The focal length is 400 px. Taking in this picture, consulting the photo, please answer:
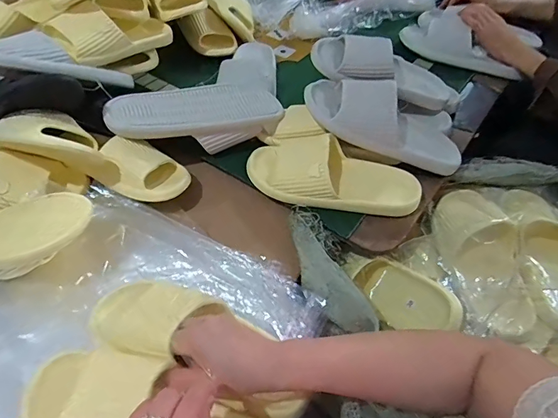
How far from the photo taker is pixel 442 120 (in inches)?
29.04

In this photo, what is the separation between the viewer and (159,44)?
0.765m

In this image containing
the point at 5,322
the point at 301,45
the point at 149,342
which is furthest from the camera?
the point at 301,45

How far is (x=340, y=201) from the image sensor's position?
1.986ft

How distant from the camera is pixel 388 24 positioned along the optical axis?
40.15 inches

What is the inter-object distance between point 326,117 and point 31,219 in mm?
433

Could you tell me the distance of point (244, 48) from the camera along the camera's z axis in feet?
2.821

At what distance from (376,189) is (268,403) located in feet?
1.135

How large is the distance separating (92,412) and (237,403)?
0.439 ft

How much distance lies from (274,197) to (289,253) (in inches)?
3.85

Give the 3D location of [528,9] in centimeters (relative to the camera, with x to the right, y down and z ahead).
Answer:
(60.0, -48.2, 97.3)

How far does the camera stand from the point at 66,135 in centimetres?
56.8

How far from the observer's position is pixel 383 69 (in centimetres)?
65.5

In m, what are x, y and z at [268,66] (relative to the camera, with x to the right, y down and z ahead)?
(-0.020, -0.281, 0.796)

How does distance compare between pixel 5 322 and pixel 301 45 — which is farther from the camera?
pixel 301 45

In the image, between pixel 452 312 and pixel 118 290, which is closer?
pixel 118 290

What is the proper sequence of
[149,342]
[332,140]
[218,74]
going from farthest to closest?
[218,74] > [332,140] > [149,342]

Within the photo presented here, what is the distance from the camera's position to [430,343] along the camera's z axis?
0.407 m

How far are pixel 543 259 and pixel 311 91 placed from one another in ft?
1.508

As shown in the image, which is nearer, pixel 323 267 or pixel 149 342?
pixel 149 342

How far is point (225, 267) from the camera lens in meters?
0.540

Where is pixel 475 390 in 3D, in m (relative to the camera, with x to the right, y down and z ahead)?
(0.179, 0.165, 0.368)

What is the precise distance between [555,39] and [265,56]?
839mm
